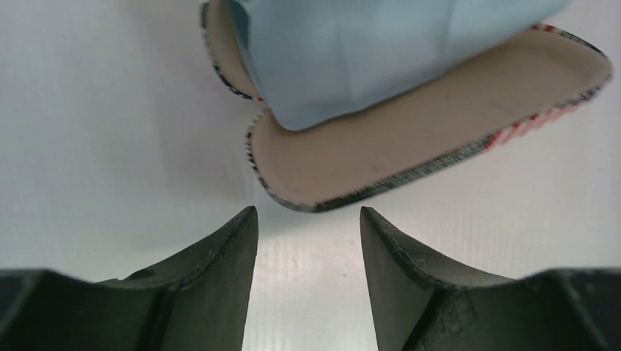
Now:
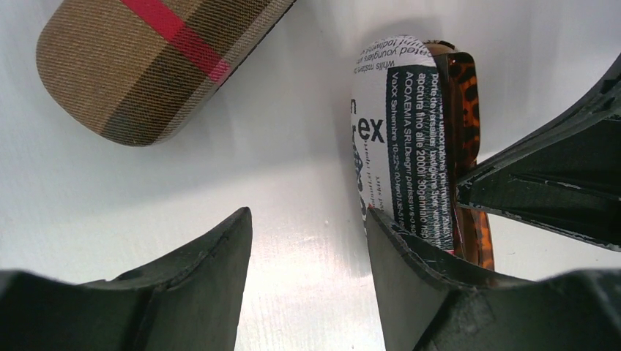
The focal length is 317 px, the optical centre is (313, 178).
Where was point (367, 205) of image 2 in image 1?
moved
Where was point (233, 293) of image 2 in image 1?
on the gripper
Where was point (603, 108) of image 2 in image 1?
moved
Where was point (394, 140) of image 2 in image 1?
moved
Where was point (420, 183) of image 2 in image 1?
moved
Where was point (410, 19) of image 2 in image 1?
out of view
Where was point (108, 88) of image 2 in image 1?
out of view
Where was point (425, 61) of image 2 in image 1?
out of view
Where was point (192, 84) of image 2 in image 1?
out of view
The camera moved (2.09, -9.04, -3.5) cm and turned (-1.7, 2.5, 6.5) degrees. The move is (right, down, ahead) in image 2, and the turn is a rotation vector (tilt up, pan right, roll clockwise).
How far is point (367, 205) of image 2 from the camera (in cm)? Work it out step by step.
In image 1: it moved, so can't triangulate
Estimated depth: about 14.2 cm
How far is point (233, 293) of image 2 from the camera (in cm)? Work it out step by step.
In image 1: it moves with the camera, so can't triangulate
Estimated depth: about 11.2 cm
